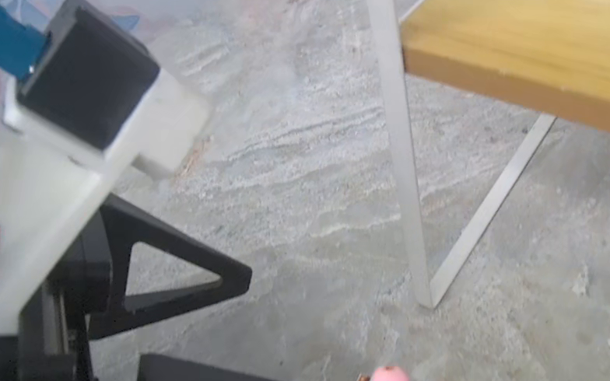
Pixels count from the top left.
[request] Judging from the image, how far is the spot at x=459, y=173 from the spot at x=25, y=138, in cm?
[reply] 28.6
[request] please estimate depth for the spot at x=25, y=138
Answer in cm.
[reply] 16.8
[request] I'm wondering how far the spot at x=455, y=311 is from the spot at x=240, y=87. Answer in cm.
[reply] 30.6
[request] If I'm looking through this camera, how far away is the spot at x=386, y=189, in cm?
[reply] 38.7
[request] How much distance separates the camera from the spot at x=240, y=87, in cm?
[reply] 52.1
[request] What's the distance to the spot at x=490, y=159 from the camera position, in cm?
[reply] 38.1
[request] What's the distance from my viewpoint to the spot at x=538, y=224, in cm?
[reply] 32.9
